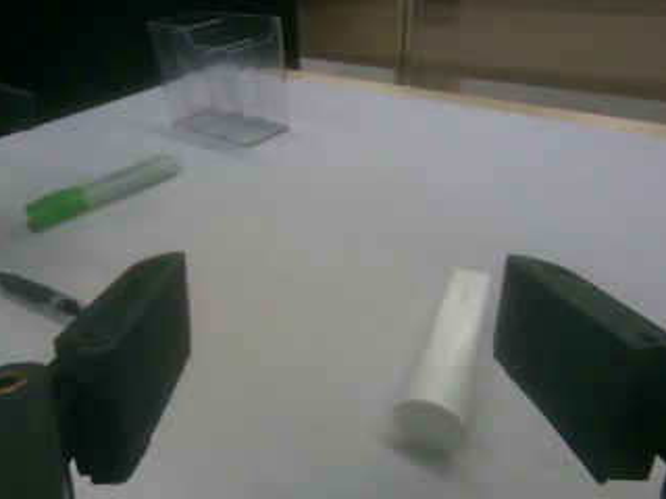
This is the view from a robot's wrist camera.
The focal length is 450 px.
### how far away is the point at (592,59) from the camera in this shot
(1) 148.8 centimetres
(2) 89.2 centimetres
(1)

### Judge whether the point at (575,57) lies more than 250 centimetres away from the camera.
(1) No
(2) Yes
(1)

### Tell me the distance between the camera and the point at (5,163).
(1) 125.2 centimetres
(2) 59.4 centimetres
(3) 40.9 centimetres
(4) 86.3 centimetres
(3)

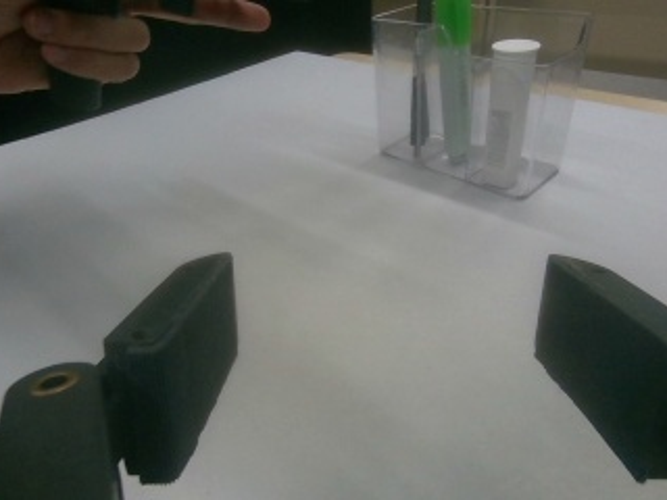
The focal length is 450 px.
### how far away is the point at (532,465) from the camera in this shot
(1) 10.3 centimetres
(2) 15.8 centimetres
(2)

### Judge whether the point at (374,205) lies more than 18 centimetres away from the camera.
(1) Yes
(2) No
(1)

### Tell me the distance between the camera and the point at (553,98).
(1) 12.5 centimetres
(2) 26.2 centimetres
(2)

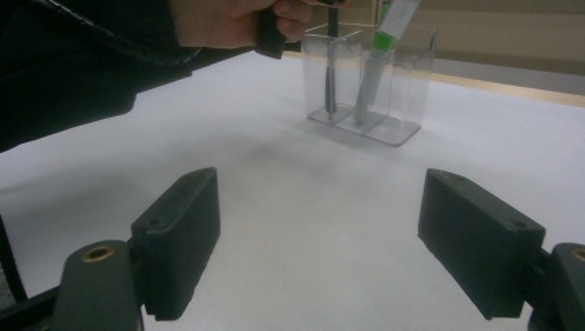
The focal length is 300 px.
### how far away is the point at (400,48) from the camera in this shot
(1) 16.8 centimetres
(2) 31.3 centimetres
(2)

### Judge whether the point at (355,84) lies more than 60 centimetres away from the camera.
(1) Yes
(2) No
(2)

### Tell me the distance between the camera and the point at (429,258).
(1) 19.6 centimetres
(2) 12.1 centimetres
(1)

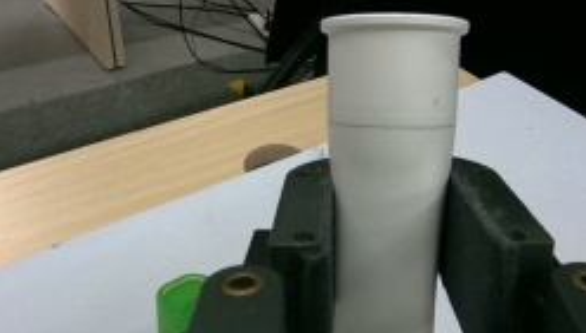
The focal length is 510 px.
### how far away is the point at (114,183) from the camera in this shot
(1) 69.2 centimetres
(2) 137.4 centimetres
(3) 34.8 centimetres
(3)

### Judge whether the point at (142,43) lies more than 400 centimetres away from the camera.
(1) Yes
(2) No
(2)

### Tell me the distance between the camera and the point at (239,171).
(1) 37.0 centimetres
(2) 20.3 centimetres
(3) 6.1 centimetres
(4) 11.2 centimetres
(1)

